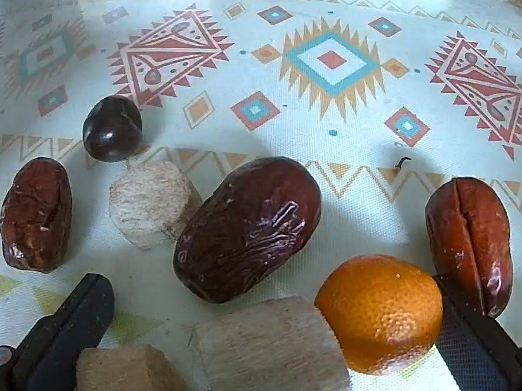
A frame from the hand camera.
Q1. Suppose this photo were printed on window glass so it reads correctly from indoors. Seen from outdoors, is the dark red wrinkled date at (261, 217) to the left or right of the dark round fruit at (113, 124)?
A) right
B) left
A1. B

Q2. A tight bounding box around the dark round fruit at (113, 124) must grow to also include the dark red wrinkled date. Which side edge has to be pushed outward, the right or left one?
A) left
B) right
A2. B

